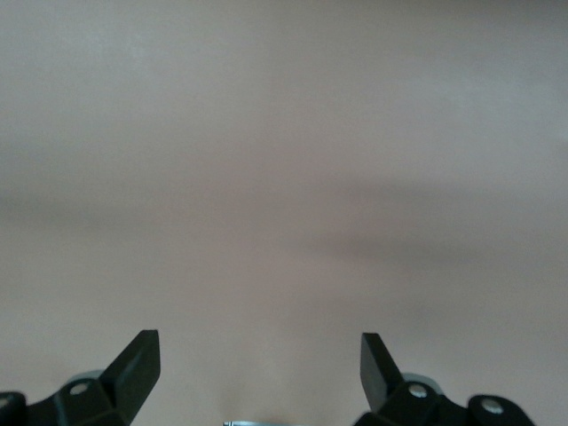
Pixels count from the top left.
Q1. depth from camera for the spot at pixel (220,81)
A1. About 507 mm

Q2. I need to know: is the spot at pixel (279,116) over 200 mm from the camera? Return a boolean.
A2. True

Q3. For this image, determine the depth of the spot at pixel (97,295).
A3. About 605 mm

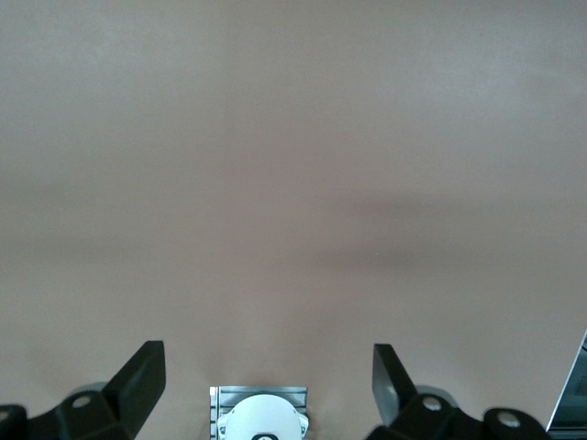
Q4. depth from camera for the spot at pixel (90,141)
A4. About 546 mm

Q5. I need to know: is the spot at pixel (176,81) over 1000 mm from the camera? Return a boolean.
A5. False

Q6. For this image, determine the depth of the spot at pixel (198,319).
A6. About 656 mm

